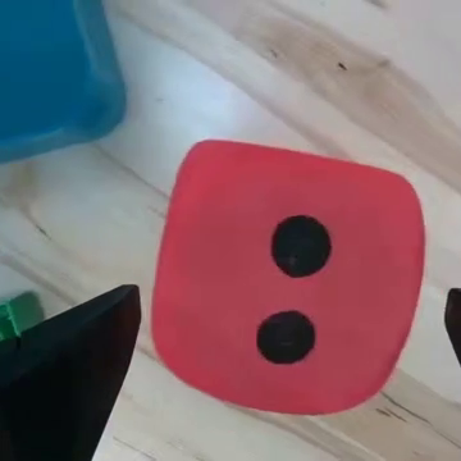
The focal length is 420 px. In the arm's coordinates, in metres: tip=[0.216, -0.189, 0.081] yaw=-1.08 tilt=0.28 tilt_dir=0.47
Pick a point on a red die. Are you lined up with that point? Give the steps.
Red die: pixel (287, 277)
Where the gripper would land: (292, 293)
Error right in the picture ≈ -0.002 m
Error up in the picture ≈ 0.005 m
Picture right, in the arm's axes = (cos(yaw), sin(yaw)) = (cos(-1.08), sin(-1.08)) = (0.471, -0.882)
Picture up, in the arm's axes = (-sin(yaw), cos(yaw)) = (0.882, 0.471)
Move = error right × picture right + error up × picture up = -0.002 × (0.471, -0.882) + 0.005 × (0.882, 0.471) = (0.003, 0.004) m
Target = tip + move = (0.216, -0.189) + (0.003, 0.004) = (0.219, -0.185) m
Length of the move = √(0.003² + 0.004²) = 0.005 m
Lined up (within 0.02 m)? 0.005 < 0.02, so yes
